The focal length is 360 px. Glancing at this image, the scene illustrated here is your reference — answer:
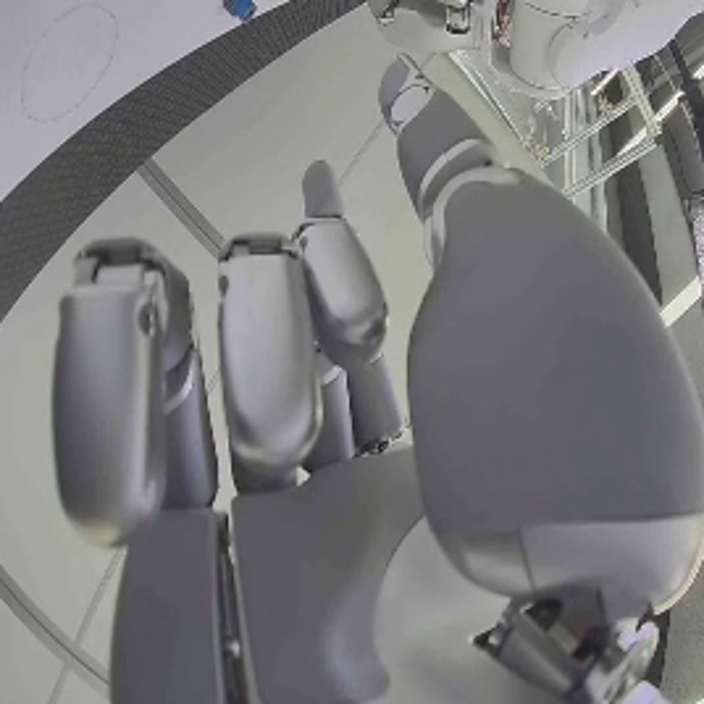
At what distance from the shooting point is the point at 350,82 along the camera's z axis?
1169 mm

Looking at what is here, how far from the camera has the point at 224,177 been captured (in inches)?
42.43

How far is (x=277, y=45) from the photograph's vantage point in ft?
1.317

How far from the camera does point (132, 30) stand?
163 mm

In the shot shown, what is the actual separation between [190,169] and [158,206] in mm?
149

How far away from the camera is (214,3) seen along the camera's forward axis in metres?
0.213

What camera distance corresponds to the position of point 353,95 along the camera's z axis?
3.891 ft

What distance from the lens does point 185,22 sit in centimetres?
20.3

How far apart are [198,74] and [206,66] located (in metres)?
0.011

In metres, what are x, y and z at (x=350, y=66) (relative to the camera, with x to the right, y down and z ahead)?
(-0.031, -0.849, 1.154)

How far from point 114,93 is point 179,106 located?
12.4 cm

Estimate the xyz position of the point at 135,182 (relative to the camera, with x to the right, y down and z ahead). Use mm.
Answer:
(-645, -349, 891)

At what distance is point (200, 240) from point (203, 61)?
2.703 ft

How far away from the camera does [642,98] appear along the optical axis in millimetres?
894

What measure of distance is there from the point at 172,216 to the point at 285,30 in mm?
746

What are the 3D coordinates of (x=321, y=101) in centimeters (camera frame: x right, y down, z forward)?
(-13.1, -71.6, 115.1)

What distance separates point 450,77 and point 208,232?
1.032 metres

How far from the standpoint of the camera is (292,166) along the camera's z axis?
1.167 meters
